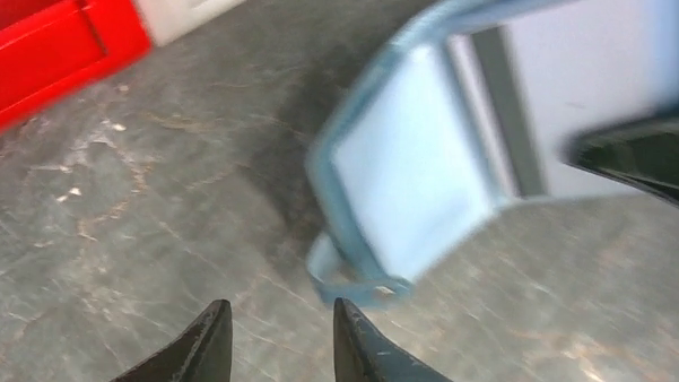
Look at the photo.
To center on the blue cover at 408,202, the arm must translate right.
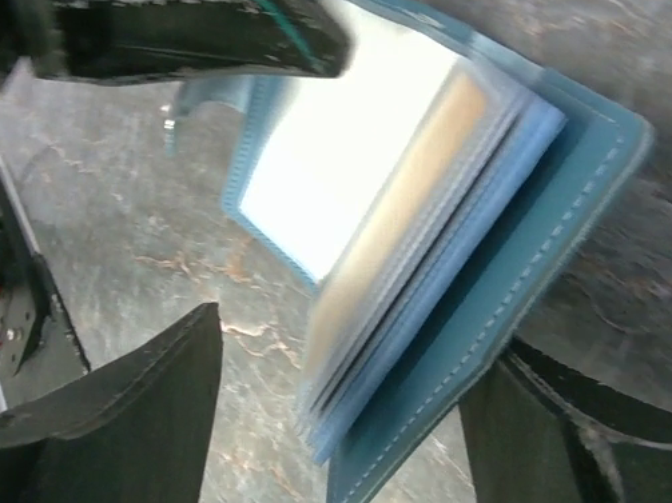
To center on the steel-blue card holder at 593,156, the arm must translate right.
